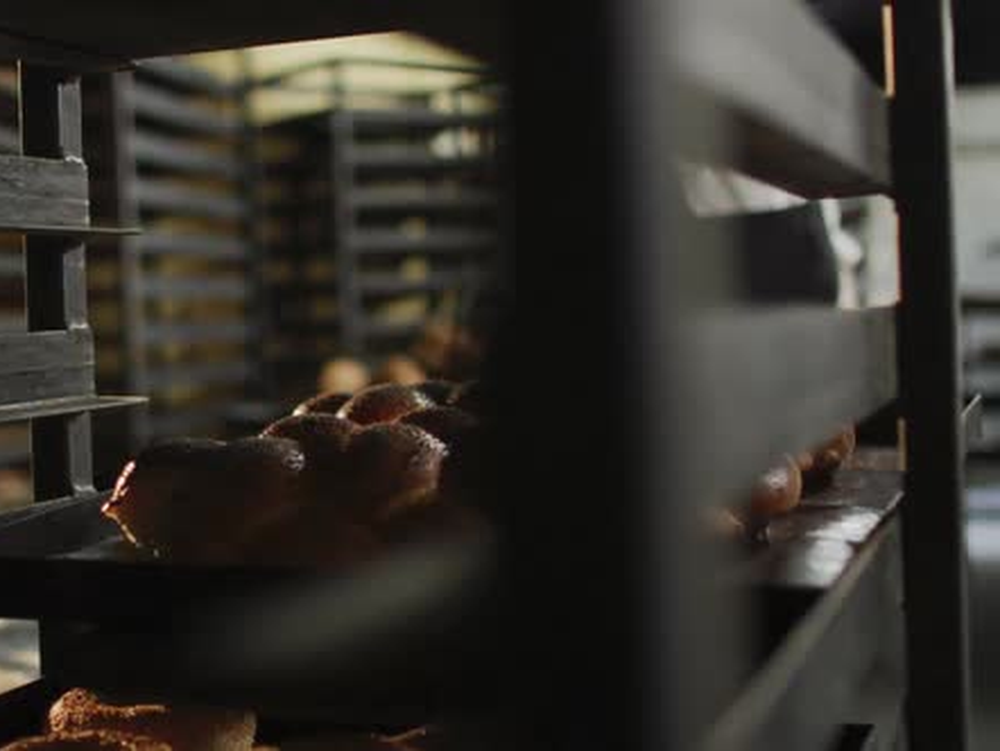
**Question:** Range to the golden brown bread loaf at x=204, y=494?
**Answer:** 116 cm.

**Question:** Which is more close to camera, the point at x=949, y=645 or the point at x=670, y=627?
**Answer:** The point at x=670, y=627.

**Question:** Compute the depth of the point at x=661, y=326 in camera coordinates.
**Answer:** 93 cm.

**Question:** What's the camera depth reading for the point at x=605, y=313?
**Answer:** 92 cm.

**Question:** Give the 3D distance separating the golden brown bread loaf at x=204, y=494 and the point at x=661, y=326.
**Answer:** 34 cm.

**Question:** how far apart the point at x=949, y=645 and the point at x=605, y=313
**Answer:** 52 cm.

